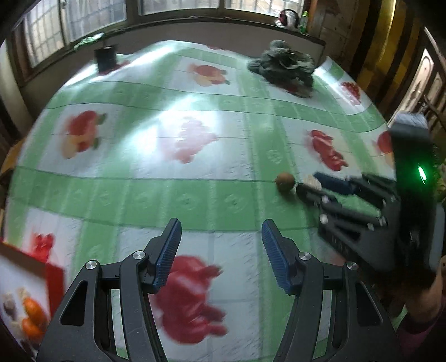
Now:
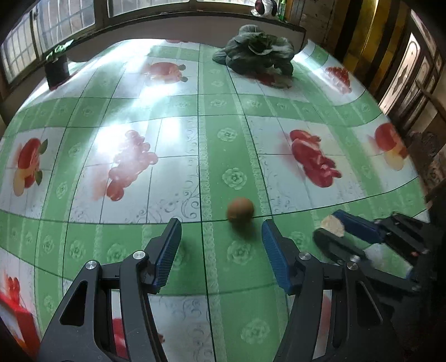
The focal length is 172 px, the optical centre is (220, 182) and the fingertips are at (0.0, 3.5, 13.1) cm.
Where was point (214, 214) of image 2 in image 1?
[263, 177]
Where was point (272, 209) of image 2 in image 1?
[300, 178]
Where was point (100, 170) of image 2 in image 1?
[166, 141]
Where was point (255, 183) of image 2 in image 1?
[288, 161]
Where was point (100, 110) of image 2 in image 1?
[158, 96]
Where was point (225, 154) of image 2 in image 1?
[266, 140]
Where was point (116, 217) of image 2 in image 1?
[187, 174]
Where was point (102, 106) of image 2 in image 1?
[160, 94]
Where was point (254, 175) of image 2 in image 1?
[287, 156]
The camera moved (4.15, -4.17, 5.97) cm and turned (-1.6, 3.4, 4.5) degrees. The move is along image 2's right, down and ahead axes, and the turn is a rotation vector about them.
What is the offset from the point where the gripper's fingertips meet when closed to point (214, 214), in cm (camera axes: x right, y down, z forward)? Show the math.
Same point in image 1: (263, 177)
Lens distortion: small
Without the rotation = (263, 177) rotated by (1.6, -3.4, -4.5) degrees = (252, 169)
Disparity in y = 169 − 214 = -45 px
Pixels from centre = 169 − 182 = -13 px
Depth = (focal length × move down − pixels from centre × move ahead) / disparity = (172 × (-4.17) − (-13) × 5.97) / (-45) = (-717.24 − (-77.61)) / (-45) = -639.63 / (-45) = 14.2 cm
Right of the camera = (x − centre x) × depth / focal length = (214 − 220) × 14.2 / 172 = -0.5 cm
Down from the camera = (y − centre y) × depth / focal length = (214 − 182) × 14.2 / 172 = 2.6 cm
From the fingertips = (right, down, depth) − fingertips = (-0.5, 2.6, 14.2) − (0.0, 3.5, 13.1) = (-0.5, -0.9, 1.1) cm
Between the fingers? maybe
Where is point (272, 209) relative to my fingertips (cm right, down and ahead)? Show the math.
Same point in image 1: (300, 178)
Lens distortion: small
Without the rotation = (300, 178) rotated by (1.6, -3.4, -4.5) degrees = (287, 168)
Disparity in y = 168 − 209 = -41 px
Pixels from centre = 168 − 182 = -14 px
Depth = (focal length × move down − pixels from centre × move ahead) / disparity = (172 × (-4.17) − (-14) × 5.97) / (-41) = (-717.24 − (-83.58)) / (-41) = -633.66 / (-41) = 15.5 cm
Right of the camera ≈ 4.8 cm
Down from the camera ≈ 2.5 cm
From the fingertips = (right, down, depth) − fingertips = (4.8, 2.5, 15.5) − (0.0, 3.5, 13.1) = (4.8, -1.0, 2.4) cm
Between the fingers? no
